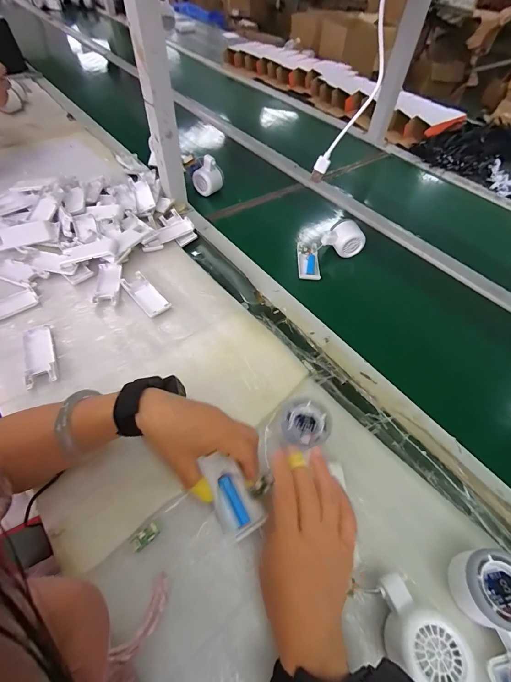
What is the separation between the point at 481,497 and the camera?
365mm

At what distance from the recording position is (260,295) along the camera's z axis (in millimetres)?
548

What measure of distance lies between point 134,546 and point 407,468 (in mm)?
325

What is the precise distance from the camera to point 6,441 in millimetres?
321

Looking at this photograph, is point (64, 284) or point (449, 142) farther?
point (449, 142)

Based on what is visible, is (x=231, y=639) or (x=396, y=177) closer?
(x=231, y=639)

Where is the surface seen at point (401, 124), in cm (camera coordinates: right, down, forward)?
(46.7, -68.9, 99.3)

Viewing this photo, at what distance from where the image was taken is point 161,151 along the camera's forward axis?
2.002 feet

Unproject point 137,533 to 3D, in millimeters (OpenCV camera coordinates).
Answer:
(-124, 202, 328)

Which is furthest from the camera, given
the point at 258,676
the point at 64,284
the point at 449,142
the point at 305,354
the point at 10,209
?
the point at 449,142

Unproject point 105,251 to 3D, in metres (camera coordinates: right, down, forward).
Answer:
(-0.252, -0.150, 0.523)

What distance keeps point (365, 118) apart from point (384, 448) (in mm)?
1019

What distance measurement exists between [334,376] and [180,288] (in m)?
0.30

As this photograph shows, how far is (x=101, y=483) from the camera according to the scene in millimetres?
347

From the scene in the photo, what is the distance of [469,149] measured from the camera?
89.9 cm

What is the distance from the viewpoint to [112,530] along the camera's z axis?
0.33 m

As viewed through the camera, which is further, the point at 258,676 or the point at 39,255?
the point at 39,255

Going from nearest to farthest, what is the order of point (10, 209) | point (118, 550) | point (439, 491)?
1. point (118, 550)
2. point (439, 491)
3. point (10, 209)

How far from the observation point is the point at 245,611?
29.8 cm

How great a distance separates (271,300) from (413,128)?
848 mm

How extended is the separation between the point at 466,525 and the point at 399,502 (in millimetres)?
69

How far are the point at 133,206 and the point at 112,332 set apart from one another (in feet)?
1.10

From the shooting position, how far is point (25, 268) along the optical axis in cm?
52.6
